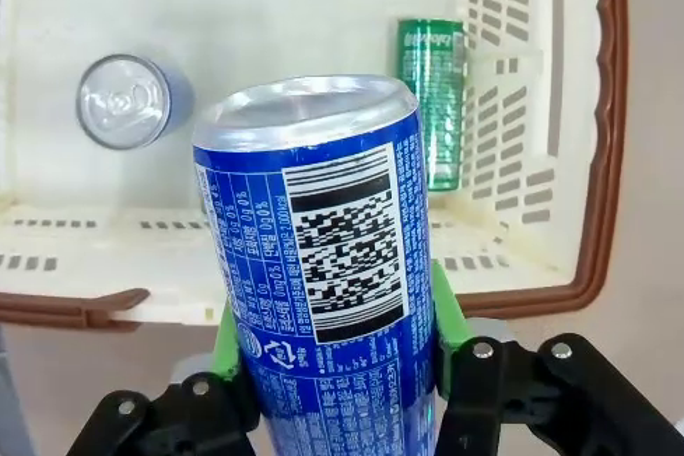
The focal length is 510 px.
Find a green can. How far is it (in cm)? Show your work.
Location: (434, 101)
Edges: (431, 20), (431, 190)
Apparent size = 190 − 20 = 170 px
True size ≈ 12.5 cm
Depth = focal length × true size ÷ apparent size = 510 × 12.5 ÷ 170 = 37.5 cm
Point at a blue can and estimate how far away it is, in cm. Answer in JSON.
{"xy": [328, 279], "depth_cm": 9.8}
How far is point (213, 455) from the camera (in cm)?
8.3
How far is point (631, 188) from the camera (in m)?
0.451
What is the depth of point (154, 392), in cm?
41.3
